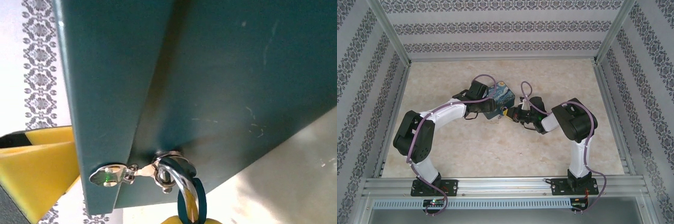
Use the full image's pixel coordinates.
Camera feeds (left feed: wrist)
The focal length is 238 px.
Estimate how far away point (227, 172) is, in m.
0.12
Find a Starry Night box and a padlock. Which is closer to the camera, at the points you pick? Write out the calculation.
Starry Night box: pixel (241, 75), depth: about 5.6 cm
Padlock: pixel (193, 208), depth: about 8.7 cm
Depths: 5.6 < 8.7
Closer to the camera: Starry Night box
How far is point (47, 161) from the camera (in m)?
0.12
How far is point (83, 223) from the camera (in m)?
0.67
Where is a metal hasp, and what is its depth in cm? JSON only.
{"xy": [110, 174], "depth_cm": 8.7}
